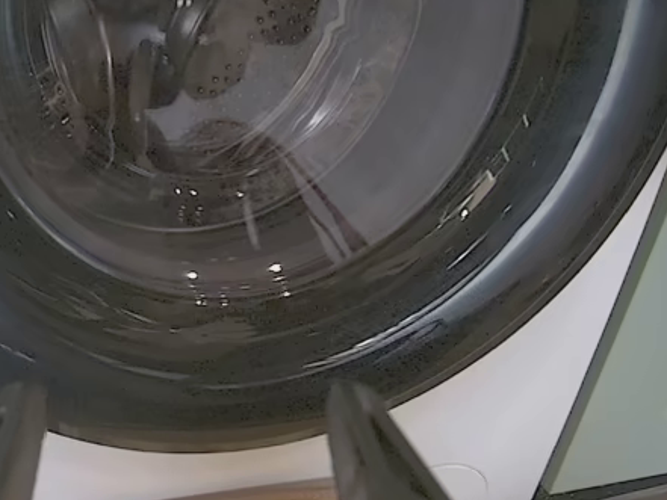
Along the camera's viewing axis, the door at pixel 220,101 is forty-two centimetres out.
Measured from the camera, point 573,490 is seventy-one centimetres away.
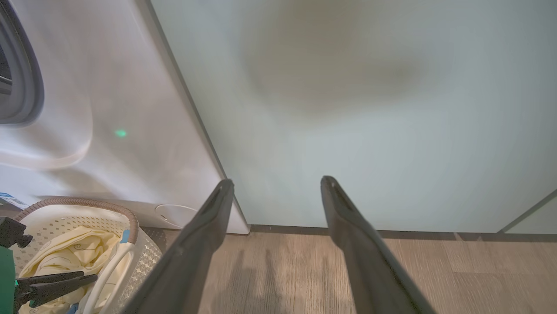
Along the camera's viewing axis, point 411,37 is thirteen centimetres out.
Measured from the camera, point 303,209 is thirty-two centimetres away.
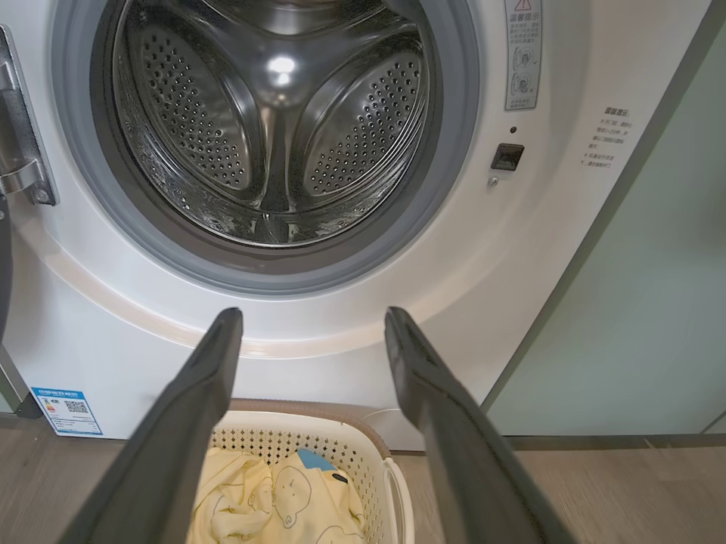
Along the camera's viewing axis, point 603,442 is sixty-nine centimetres out.
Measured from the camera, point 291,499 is forty-five centimetres away.
